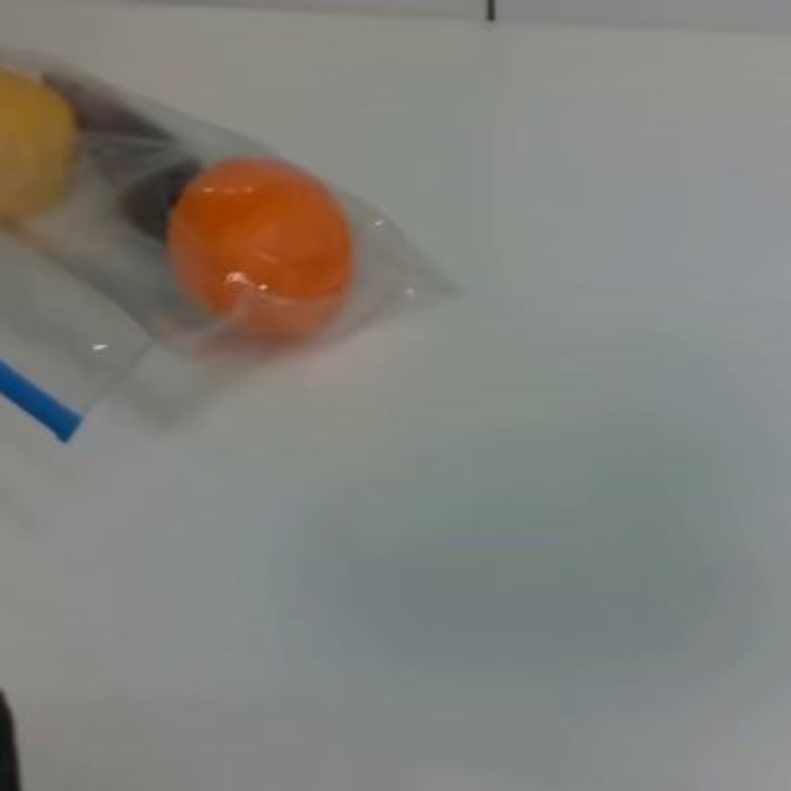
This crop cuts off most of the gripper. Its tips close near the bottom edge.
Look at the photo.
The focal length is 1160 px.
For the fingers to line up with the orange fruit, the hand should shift 73 millimeters to the left.
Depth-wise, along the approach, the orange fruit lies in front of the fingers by 381 millimeters.
